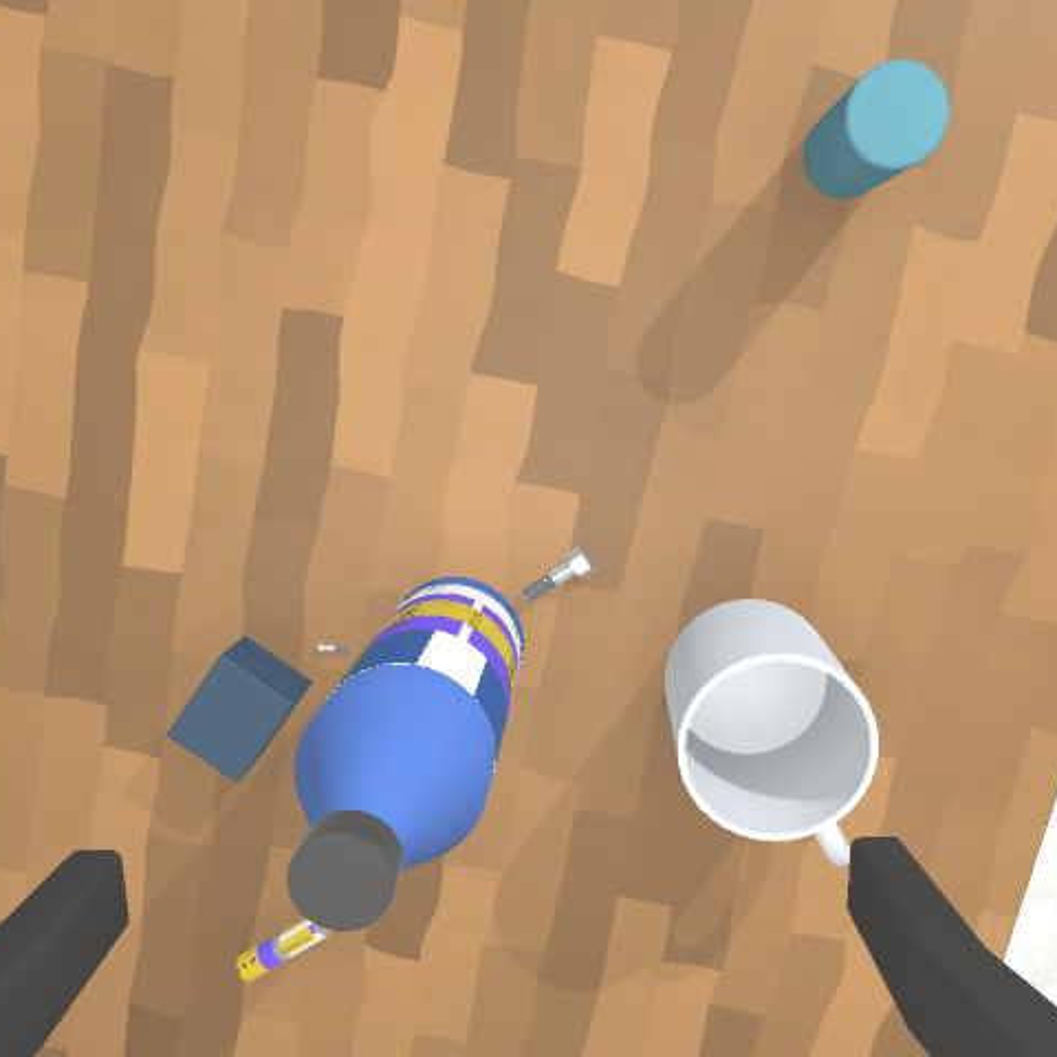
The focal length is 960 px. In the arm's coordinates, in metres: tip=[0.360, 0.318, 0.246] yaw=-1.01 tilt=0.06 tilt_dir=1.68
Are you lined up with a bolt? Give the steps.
Bolt: at (560, 575)
Spot straight below the gripper: (566, 510)
Error right in the picture ≈ -0.003 m
Error up in the picture ≈ -0.030 m
Picture right, in the arm's axes = (cos(yaw), sin(yaw)) = (cos(-1.01), sin(-1.01)) = (0.532, -0.847)
Picture up, in the arm's axes = (-sin(yaw), cos(yaw)) = (0.847, 0.532)
Move = error right · picture right + error up · picture up = -0.003 · (0.532, -0.847) + (-0.030) · (0.847, 0.532) = (-0.027, -0.013) m
Goal = tip + move = (0.360, 0.318) + (-0.027, -0.013) = (0.333, 0.305) m
Length of the move = √((-0.027)² + (-0.013)²) = 0.030 m
Lined up (within 0.02 m)? 0.030 ≥ 0.02, so no
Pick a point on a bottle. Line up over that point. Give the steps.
Bottle: at (404, 749)
Spot straight below the gripper: (566, 510)
Error right in the picture ≈ -0.045 m
Error up in the picture ≈ -0.046 m
Picture right, in the arm's axes = (cos(yaw), sin(yaw)) = (cos(-1.01), sin(-1.01)) = (0.532, -0.847)
Picture up, in the arm's axes = (-sin(yaw), cos(yaw)) = (0.847, 0.532)
Move = error right · picture right + error up · picture up = -0.045 · (0.532, -0.847) + (-0.046) · (0.847, 0.532) = (-0.063, 0.014) m
Goal = tip + move = (0.360, 0.318) + (-0.063, 0.014) = (0.297, 0.332) m
Length of the move = √((-0.063)² + 0.014²) = 0.065 m
Lined up to begin with (within 0.02 m)? 0.065 ≥ 0.02, so no
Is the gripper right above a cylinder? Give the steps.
Cylinder: at (877, 128)
Spot straight below the gripper: (566, 510)
Error right in the picture ≈ 0.117 m
Error up in the picture ≈ 0.156 m
Picture right, in the arm's axes = (cos(yaw), sin(yaw)) = (cos(-1.01), sin(-1.01)) = (0.532, -0.847)
Picture up, in the arm's axes = (-sin(yaw), cos(yaw)) = (0.847, 0.532)
Move = error right · picture right + error up · picture up = 0.117 · (0.532, -0.847) + 0.156 · (0.847, 0.532) = (0.194, -0.016) m
Goal = tip + move = (0.360, 0.318) + (0.194, -0.016) = (0.554, 0.302) m
Length of the move = √(0.194² + (-0.016)²) = 0.195 m
Lined up (within 0.02 m)? 0.195 ≥ 0.02, so no
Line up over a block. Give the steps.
Block: at (238, 707)
Spot straight below the gripper: (566, 510)
Error right in the picture ≈ -0.154 m
Error up in the picture ≈ -0.089 m
Picture right, in the arm's axes = (cos(yaw), sin(yaw)) = (cos(-1.01), sin(-1.01)) = (0.532, -0.847)
Picture up, in the arm's axes = (-sin(yaw), cos(yaw)) = (0.847, 0.532)
Move = error right · picture right + error up · picture up = -0.154 · (0.532, -0.847) + (-0.089) · (0.847, 0.532) = (-0.157, 0.083) m
Goal = tip + move = (0.360, 0.318) + (-0.157, 0.083) = (0.203, 0.401) m
Length of the move = √((-0.157)² + 0.083²) = 0.178 m
Lined up to begin with (within 0.02 m)? 0.178 ≥ 0.02, so no
